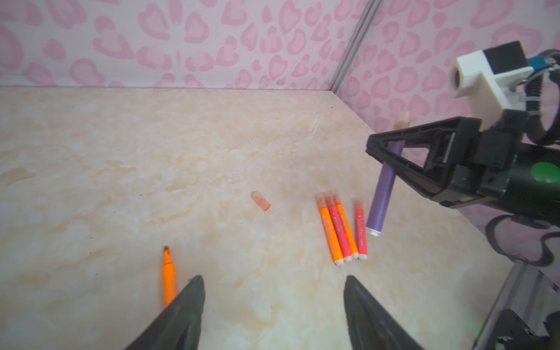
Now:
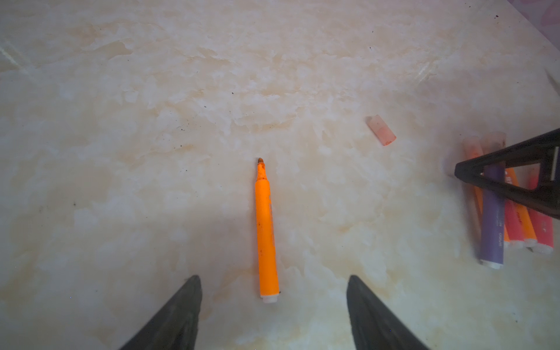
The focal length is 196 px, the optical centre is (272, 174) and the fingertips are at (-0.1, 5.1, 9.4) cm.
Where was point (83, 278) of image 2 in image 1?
out of view
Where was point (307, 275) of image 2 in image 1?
[210, 332]
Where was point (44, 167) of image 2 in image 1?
out of view
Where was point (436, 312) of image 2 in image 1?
[305, 325]
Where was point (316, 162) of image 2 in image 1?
[214, 236]
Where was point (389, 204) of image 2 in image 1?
[270, 255]
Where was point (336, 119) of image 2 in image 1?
[228, 198]
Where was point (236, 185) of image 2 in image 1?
[145, 275]
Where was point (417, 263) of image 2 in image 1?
[291, 293]
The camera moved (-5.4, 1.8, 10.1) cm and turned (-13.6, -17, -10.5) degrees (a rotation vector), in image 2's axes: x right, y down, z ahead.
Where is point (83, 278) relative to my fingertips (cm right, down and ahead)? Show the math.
Match in image 1: out of view, so can't triangulate
Estimated depth ≈ 15.3 cm
Right of the camera ≈ -14.8 cm
Down from the camera ≈ 7.6 cm
From the fingertips = (right, down, depth) − fingertips = (-14.8, 7.6, 15.3) − (-0.1, 5.1, 9.4) = (-14.7, 2.5, 5.9) cm
Between the fingers? no
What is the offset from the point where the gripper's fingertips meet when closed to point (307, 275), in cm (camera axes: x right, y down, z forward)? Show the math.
Match in image 1: (210, 332)
Lens distortion: small
Corrected for the turn = (210, 332) rotated by (13.6, 17, 10.5) degrees = (255, 254)
Shift in x = 255 − 307 = -52 px
Pixels from centre = 255 − 272 = -17 px
Depth = (focal length × move right − pixels from centre × move ahead) ÷ shift = (196 × (-5.4) − (-17) × 10.1) ÷ (-52) = (-1058.4 − (-171.7)) ÷ (-52) = -886.7 ÷ (-52) = 17.1 cm
Right of the camera ≈ 3.0 cm
Down from the camera ≈ 8.2 cm
From the fingertips = (right, down, depth) − fingertips = (3.0, 8.2, 17.1) − (-0.1, 5.1, 9.4) = (3.1, 3.1, 7.7) cm
Between the fingers? no
